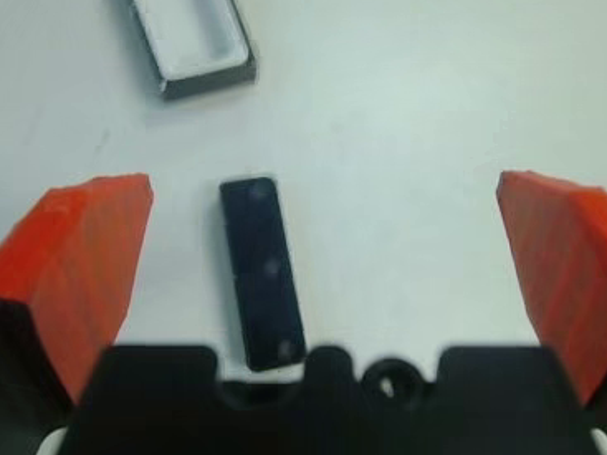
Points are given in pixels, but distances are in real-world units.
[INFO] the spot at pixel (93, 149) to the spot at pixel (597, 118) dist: 0.271 m
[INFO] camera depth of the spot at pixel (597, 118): 0.276 m
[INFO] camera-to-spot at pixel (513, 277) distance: 0.253 m
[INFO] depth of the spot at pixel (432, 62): 0.270 m
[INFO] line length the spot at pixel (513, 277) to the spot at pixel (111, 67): 0.229 m
